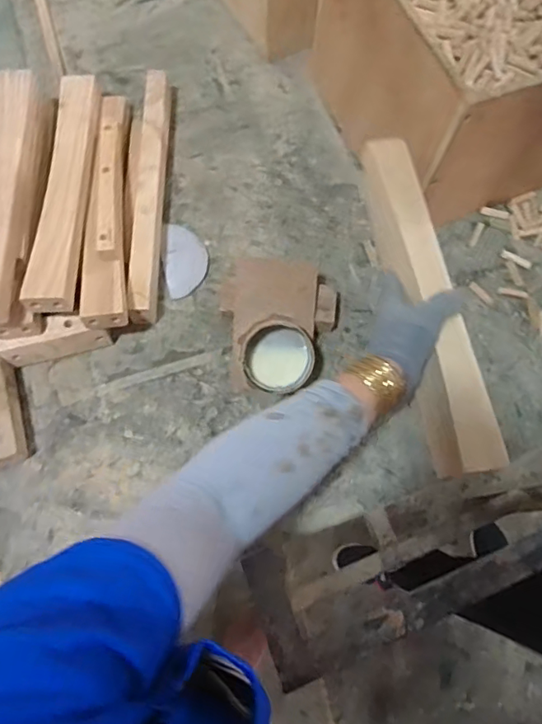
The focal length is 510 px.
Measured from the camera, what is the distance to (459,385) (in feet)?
1.605

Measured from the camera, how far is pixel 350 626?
0.591m

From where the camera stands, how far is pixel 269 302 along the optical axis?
63.3cm

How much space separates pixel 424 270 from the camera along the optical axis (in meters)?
0.528

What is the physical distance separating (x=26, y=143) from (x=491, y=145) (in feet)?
1.870

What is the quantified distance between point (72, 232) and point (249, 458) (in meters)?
0.374

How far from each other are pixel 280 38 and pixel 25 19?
0.418 m

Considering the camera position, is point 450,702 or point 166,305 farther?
point 450,702

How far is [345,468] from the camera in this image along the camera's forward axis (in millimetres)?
621

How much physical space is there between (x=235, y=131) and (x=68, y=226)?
0.317m

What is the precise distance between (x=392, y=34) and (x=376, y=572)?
3.018 feet

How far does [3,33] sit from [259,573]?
90.4 centimetres

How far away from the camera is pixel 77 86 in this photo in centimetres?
71.6

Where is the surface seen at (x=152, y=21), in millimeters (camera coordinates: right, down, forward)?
(-195, -562, 849)

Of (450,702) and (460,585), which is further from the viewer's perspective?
(450,702)

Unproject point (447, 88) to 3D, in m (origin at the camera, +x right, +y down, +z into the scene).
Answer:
(0.182, -0.281, 0.524)

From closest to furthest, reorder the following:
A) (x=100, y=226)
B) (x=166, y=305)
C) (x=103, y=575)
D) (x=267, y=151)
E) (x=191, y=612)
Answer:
(x=103, y=575)
(x=191, y=612)
(x=100, y=226)
(x=166, y=305)
(x=267, y=151)

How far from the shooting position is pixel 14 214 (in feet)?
1.940

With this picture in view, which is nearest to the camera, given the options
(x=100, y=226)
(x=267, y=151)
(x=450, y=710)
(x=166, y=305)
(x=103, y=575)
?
(x=103, y=575)

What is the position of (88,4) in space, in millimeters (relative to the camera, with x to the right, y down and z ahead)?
(-305, -597, 859)

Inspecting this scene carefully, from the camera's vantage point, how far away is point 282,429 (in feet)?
1.297

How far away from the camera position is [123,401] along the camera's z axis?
63.5 cm

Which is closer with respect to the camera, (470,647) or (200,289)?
(200,289)
